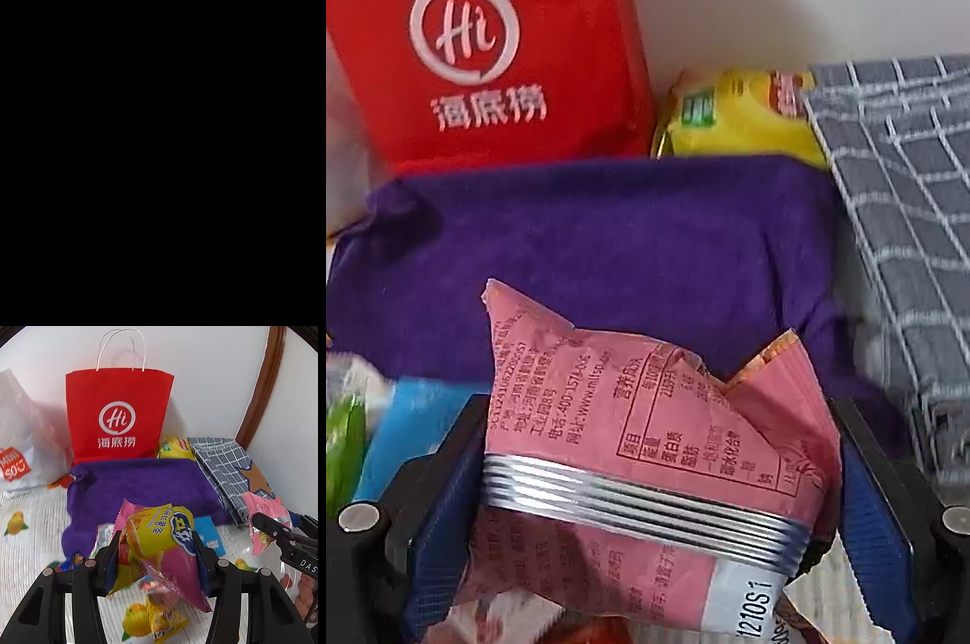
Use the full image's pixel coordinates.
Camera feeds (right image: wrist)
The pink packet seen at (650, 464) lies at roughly 9 centimeters from the camera.
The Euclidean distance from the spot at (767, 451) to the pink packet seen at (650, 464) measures 2 centimeters.
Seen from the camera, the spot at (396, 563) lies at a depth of 7 centimeters.
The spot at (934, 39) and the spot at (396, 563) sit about 55 centimeters from each other.
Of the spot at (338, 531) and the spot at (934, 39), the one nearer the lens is the spot at (338, 531).
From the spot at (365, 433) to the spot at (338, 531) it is 22 centimeters.
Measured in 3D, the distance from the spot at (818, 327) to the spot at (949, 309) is 7 centimeters.
